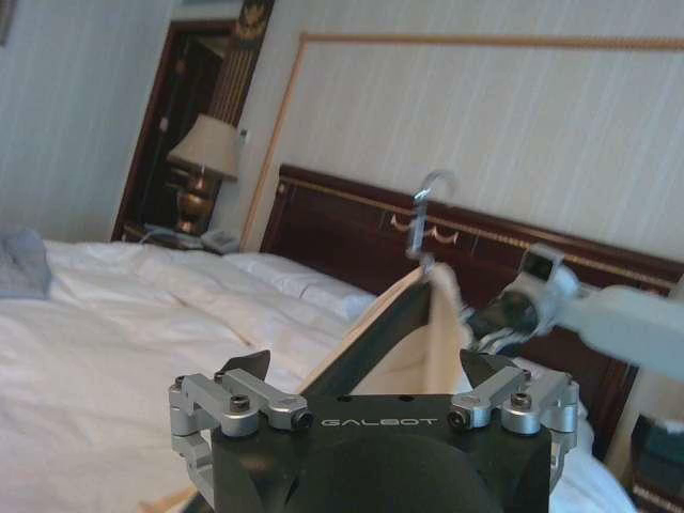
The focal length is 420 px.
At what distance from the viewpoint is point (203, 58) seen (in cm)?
343.8

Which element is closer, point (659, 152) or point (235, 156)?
point (659, 152)

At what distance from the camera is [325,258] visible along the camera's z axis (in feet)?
7.32

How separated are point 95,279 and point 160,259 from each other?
12.36 inches

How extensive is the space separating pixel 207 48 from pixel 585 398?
353.2 cm

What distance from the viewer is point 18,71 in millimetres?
2693

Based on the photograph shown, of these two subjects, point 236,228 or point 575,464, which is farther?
point 236,228

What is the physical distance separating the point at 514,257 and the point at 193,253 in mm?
1334

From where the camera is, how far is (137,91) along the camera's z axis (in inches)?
129.62

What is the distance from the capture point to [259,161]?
2.61m

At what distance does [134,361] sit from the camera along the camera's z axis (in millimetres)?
766

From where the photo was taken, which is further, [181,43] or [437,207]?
[181,43]

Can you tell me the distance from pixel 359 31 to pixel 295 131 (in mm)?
651

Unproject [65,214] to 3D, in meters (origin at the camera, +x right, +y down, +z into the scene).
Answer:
(-2.105, -0.361, 3.140)

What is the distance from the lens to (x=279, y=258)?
2275mm

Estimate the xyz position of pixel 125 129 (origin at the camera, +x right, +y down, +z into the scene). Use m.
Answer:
(-1.738, -1.049, 3.306)

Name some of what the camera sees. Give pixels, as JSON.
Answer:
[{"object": "raised cream fabric", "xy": [428, 342]}]

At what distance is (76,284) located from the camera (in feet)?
3.60
